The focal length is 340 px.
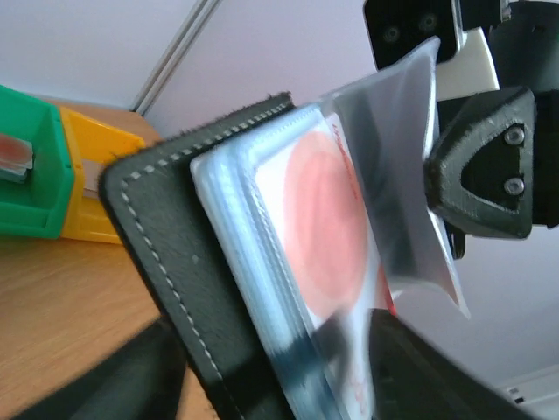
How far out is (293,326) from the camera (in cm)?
7.4

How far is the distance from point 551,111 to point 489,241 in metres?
0.54

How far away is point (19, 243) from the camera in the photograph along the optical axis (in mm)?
348

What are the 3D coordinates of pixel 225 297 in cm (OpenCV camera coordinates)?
(-1.1, 1.7, 6.8)

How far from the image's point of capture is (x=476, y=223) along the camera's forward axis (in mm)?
128

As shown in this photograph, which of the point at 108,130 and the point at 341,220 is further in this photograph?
the point at 108,130

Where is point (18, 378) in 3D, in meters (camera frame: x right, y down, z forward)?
(-0.206, 0.133, 0.268)

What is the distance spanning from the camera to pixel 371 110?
0.11 meters

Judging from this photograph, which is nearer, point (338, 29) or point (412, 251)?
point (412, 251)

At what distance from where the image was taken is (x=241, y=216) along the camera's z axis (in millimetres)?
65

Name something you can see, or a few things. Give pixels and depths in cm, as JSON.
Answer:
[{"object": "orange tray", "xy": [91, 171], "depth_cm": 47.8}, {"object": "red disc", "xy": [326, 223], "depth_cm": 9.4}]

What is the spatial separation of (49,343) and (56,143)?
21.4 centimetres

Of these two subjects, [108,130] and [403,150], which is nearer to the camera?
[403,150]

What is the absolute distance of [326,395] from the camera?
0.08 metres

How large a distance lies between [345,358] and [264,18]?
72.7 centimetres

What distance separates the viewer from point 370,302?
0.372 feet

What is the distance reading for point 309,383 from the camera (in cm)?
7.8

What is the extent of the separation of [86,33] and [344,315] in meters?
0.67
